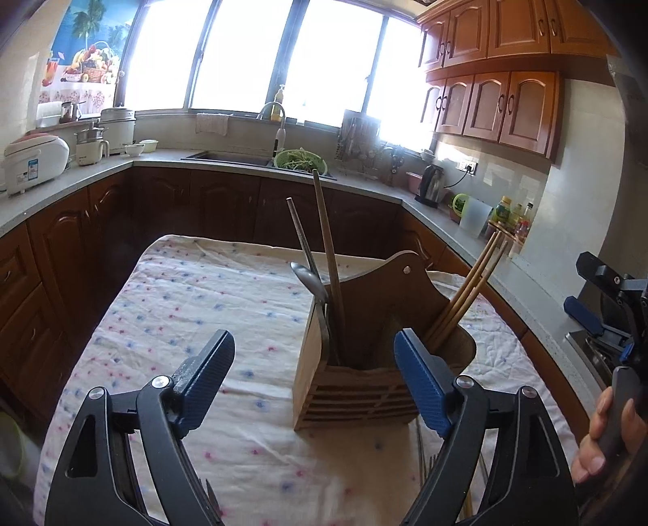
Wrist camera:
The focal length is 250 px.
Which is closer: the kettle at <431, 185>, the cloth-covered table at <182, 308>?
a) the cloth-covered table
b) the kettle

a

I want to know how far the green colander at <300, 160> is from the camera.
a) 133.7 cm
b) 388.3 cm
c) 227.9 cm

a

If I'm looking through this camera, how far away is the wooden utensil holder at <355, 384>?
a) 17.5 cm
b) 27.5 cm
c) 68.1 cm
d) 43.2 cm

a

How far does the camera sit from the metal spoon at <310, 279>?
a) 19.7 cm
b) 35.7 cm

a

